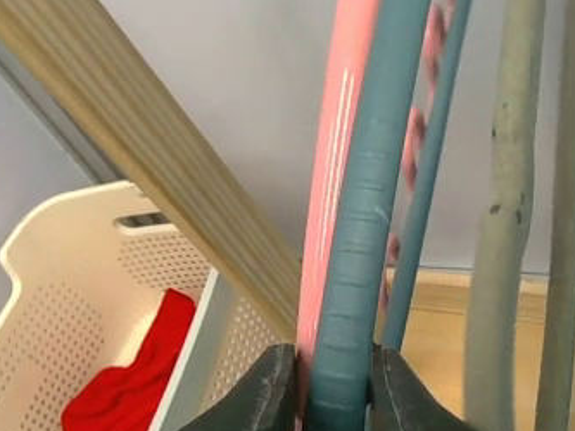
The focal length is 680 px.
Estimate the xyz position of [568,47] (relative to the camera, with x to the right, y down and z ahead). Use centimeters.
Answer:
(19.1, -11.4, 45.6)

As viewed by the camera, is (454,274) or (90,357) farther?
(90,357)

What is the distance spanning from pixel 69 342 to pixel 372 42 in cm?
67.1

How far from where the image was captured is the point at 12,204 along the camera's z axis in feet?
2.345

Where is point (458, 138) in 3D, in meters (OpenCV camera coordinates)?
(0.144, -0.064, 0.569)

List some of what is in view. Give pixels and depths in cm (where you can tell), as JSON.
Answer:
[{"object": "pink hanger", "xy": [337, 119]}, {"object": "red cloth", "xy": [126, 378], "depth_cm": 70.0}, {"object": "blue-grey hanger", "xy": [360, 206]}, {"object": "white basket", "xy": [23, 309], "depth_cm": 68.6}, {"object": "wooden rack", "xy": [57, 50], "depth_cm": 31.7}]

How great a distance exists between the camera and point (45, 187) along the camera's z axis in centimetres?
74.6

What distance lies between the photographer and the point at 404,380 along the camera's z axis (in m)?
0.117

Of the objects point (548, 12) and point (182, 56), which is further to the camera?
point (182, 56)

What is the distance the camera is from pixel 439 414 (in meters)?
0.099

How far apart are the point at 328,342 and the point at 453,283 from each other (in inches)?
20.24

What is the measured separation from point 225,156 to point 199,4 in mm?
176

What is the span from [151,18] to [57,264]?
0.277m

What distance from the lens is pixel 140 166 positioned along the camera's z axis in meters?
0.362

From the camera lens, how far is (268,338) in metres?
0.610

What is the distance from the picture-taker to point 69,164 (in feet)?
2.530

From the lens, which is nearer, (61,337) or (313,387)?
(313,387)

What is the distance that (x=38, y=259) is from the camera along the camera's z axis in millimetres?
705
